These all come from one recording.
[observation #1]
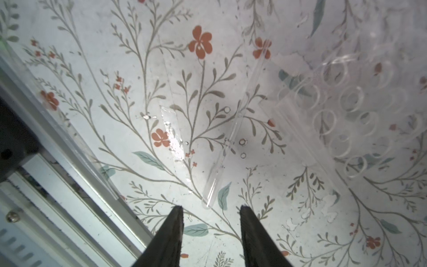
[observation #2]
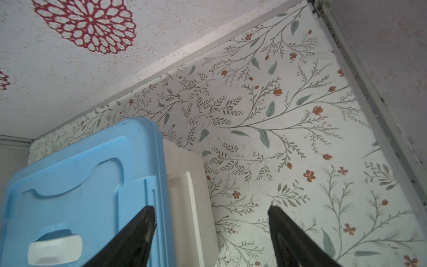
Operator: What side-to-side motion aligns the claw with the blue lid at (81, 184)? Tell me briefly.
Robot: 15.9 centimeters left, approximately.
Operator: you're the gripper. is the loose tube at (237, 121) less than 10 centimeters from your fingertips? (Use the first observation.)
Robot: yes
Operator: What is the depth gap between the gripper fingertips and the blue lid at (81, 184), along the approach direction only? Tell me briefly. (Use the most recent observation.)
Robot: Approximately 7.5 centimeters.
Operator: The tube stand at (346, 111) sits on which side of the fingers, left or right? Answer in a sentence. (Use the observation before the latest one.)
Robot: The answer is right.
